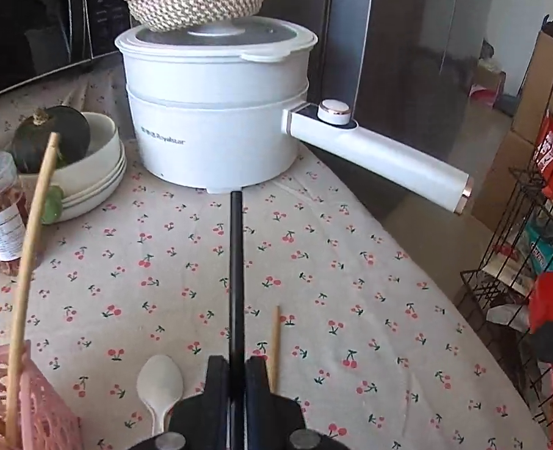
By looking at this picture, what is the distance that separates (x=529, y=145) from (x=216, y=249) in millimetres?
897

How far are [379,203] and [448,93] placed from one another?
384 millimetres

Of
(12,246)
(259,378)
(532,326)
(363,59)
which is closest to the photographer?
(259,378)

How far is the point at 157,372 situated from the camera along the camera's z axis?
25.8 centimetres

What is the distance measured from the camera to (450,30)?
71.5cm

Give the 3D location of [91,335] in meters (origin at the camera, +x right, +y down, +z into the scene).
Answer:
(-0.157, 0.091, 0.282)

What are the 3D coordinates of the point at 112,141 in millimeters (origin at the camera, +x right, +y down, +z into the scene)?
(-178, -97, 382)

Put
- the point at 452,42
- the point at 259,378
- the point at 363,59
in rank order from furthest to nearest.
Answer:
the point at 452,42, the point at 363,59, the point at 259,378

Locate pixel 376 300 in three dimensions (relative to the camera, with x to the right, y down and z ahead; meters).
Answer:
(0.096, 0.070, 0.346)

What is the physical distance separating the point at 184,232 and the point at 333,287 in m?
0.165

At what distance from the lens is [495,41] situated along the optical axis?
6.803ft

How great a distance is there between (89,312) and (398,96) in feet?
2.027

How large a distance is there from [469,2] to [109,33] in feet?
2.722

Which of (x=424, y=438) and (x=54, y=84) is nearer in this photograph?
(x=424, y=438)

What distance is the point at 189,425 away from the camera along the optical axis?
0.257 ft

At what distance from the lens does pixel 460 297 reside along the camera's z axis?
0.535m

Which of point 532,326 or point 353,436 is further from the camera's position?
point 353,436

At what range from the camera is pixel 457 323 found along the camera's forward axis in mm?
327

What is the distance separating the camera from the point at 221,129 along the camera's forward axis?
38.2cm

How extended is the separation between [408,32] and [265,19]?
26.6cm

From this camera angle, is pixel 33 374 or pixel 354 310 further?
pixel 354 310

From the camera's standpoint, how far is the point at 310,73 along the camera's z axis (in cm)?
56.8

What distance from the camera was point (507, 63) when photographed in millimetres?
2089
